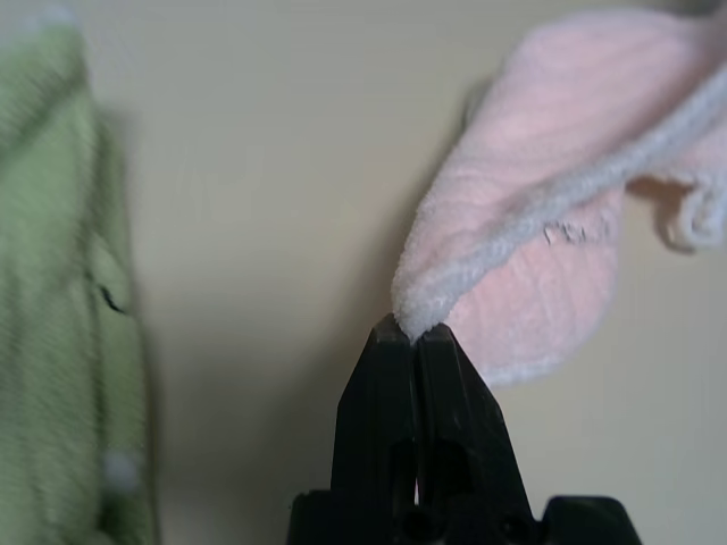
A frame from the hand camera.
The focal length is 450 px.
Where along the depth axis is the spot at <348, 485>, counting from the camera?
It's roughly 2.5 in from the lens.
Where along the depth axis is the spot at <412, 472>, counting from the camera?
It's roughly 2.9 in from the lens.
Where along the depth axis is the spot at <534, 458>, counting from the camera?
It's roughly 5.8 in from the lens.
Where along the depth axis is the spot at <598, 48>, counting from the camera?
It's roughly 6.8 in from the lens.
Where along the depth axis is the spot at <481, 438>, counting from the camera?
It's roughly 2.8 in from the lens.
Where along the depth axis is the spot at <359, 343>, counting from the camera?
It's roughly 6.0 in from the lens.
